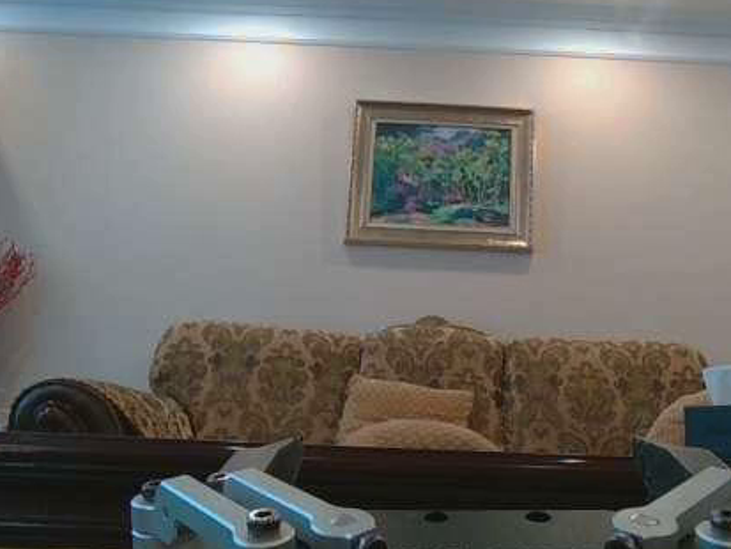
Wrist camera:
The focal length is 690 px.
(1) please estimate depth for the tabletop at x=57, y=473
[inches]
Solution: 25.3
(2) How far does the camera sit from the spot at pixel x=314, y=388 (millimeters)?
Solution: 2450
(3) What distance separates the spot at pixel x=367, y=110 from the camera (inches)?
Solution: 119.5
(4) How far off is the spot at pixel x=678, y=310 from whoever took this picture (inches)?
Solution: 107.0
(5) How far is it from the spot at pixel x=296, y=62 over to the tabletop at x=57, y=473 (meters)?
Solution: 2.736
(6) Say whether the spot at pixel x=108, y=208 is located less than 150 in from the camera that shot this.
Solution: yes
